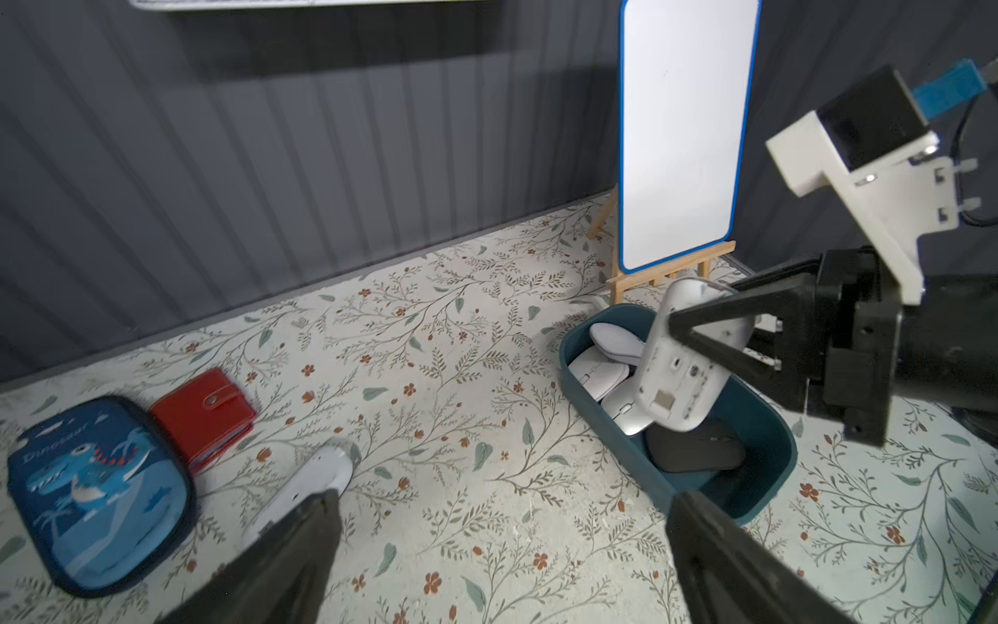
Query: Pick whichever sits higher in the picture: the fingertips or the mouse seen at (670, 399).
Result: In the picture, the mouse seen at (670, 399) appears higher than the fingertips.
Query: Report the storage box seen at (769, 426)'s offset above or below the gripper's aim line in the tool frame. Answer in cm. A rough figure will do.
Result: Move the gripper 19 cm down.
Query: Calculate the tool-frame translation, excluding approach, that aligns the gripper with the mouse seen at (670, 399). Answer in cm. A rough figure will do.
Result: It's 12 cm to the right and 8 cm down.
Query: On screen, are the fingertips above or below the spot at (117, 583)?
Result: The fingertips appear above the spot at (117, 583) in the image.
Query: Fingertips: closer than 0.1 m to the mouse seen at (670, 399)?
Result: no
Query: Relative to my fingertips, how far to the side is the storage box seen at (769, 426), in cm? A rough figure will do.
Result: From here, 29 cm to the right.
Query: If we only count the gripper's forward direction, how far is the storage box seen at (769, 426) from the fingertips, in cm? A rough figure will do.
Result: The storage box seen at (769, 426): 22 cm.
